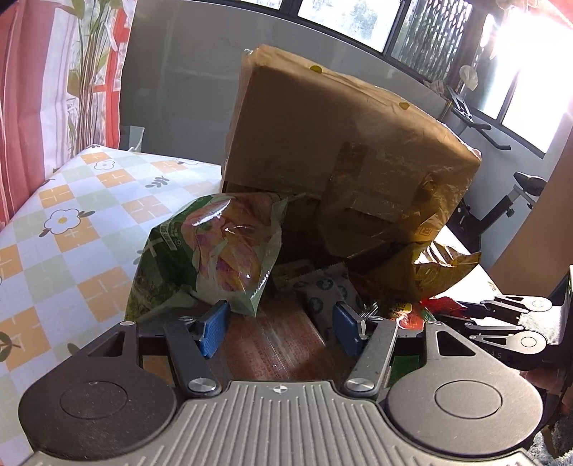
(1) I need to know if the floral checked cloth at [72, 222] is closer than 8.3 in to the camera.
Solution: No
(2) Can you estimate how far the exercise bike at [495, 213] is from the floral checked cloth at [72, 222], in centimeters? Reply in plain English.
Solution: A string stretched from the floral checked cloth at [72, 222] to the exercise bike at [495, 213] would measure 168.6 cm.
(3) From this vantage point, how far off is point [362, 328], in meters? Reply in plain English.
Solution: Point [362, 328] sits 0.100 m from the camera.
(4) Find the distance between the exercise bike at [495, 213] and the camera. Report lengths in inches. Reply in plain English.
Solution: The camera sees the exercise bike at [495, 213] at a depth of 43.8 in.
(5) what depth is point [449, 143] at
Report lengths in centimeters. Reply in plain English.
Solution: Measured from the camera, point [449, 143] is 23.7 cm away.
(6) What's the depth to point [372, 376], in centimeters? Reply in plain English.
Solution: The camera is separated from point [372, 376] by 6.3 cm.
